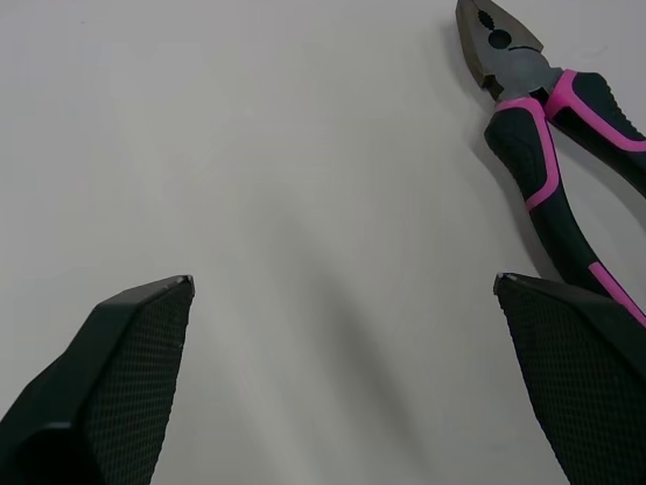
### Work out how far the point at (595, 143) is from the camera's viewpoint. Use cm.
17.0

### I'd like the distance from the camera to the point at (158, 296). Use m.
0.080

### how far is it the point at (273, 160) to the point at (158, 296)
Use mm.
134

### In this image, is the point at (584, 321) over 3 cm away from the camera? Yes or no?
yes

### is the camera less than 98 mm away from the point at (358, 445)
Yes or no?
no

